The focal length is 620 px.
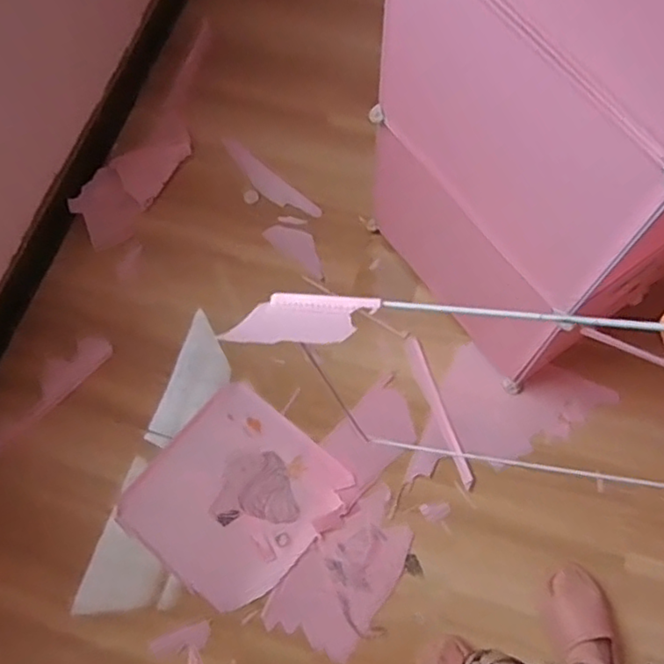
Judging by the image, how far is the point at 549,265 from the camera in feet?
2.994

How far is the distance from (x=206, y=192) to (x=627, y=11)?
95.1 centimetres

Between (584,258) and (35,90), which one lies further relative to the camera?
(35,90)

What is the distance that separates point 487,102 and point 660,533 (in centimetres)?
86.7

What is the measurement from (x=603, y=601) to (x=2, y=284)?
1348mm

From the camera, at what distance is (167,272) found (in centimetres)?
140.2

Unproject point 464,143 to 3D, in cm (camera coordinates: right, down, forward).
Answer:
(19.5, -27.8, 92.1)

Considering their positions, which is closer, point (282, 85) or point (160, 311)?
point (160, 311)

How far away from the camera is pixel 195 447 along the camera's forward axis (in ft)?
4.116

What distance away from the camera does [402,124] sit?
102.6 cm

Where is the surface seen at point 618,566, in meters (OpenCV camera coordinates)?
(0.530, 0.433, 1.153)

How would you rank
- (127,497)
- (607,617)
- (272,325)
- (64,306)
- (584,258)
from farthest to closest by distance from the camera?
(64,306), (127,497), (607,617), (584,258), (272,325)

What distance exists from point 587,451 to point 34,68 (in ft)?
4.665

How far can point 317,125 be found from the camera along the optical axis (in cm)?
157.9

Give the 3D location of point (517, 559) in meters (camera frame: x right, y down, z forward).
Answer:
(0.347, 0.424, 1.165)

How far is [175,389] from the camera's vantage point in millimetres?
1332

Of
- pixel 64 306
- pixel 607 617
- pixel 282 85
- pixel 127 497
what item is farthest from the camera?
pixel 282 85

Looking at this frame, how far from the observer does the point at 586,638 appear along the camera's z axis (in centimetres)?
105.9

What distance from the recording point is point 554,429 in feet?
4.152

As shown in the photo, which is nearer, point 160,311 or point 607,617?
point 607,617

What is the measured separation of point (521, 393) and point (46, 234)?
3.580 feet

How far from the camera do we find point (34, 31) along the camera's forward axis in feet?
4.420

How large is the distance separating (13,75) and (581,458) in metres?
1.426
